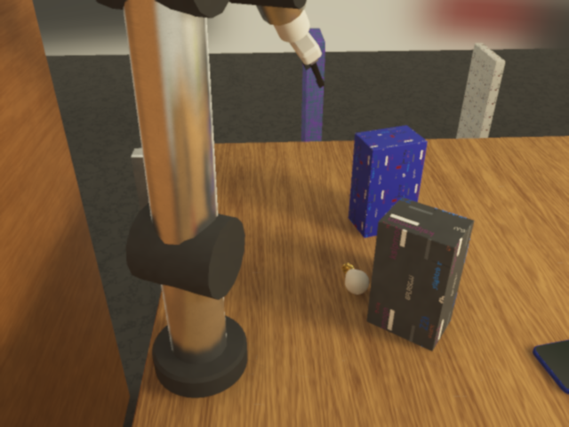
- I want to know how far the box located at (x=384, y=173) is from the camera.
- 86.2 cm
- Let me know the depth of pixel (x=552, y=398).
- 64.7 cm
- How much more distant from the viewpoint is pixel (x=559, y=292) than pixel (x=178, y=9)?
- 37.9 cm
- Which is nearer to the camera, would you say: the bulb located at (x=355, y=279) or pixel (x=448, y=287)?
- pixel (x=448, y=287)
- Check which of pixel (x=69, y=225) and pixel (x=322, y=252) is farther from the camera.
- pixel (x=69, y=225)
